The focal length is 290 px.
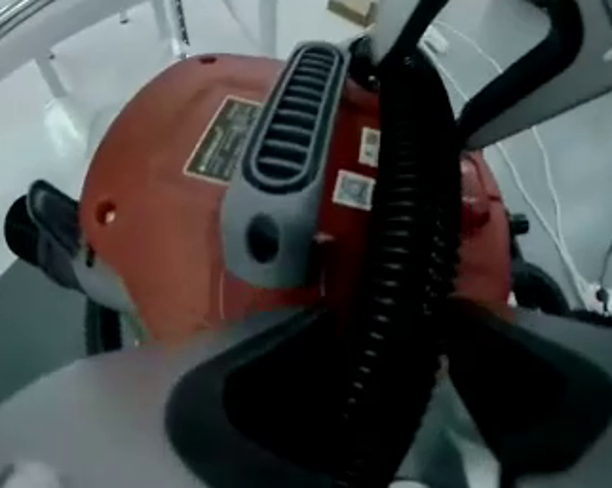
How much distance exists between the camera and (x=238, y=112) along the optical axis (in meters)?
0.154

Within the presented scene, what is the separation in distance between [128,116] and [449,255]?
6.78 inches

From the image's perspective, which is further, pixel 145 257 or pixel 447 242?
pixel 145 257

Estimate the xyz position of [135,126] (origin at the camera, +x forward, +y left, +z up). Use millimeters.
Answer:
(141, 93, 56)

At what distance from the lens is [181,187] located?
5.17 inches

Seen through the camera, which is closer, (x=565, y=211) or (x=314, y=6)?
(x=565, y=211)

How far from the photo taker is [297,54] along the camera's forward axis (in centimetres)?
12.9

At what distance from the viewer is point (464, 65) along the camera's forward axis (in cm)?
86.4

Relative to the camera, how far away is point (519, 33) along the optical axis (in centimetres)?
108.3

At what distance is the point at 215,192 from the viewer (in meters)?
0.133

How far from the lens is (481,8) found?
119.3cm

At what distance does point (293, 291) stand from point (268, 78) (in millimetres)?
135

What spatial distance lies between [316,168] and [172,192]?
7.1 centimetres

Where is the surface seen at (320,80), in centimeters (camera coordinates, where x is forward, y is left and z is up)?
(12.3, -0.4, 7.7)

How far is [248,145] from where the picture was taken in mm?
103

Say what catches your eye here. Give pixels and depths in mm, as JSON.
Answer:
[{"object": "black ribbed vacuum hose", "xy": [409, 226], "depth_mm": 93}]

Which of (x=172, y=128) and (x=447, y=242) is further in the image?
(x=172, y=128)

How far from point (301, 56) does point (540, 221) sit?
787 mm
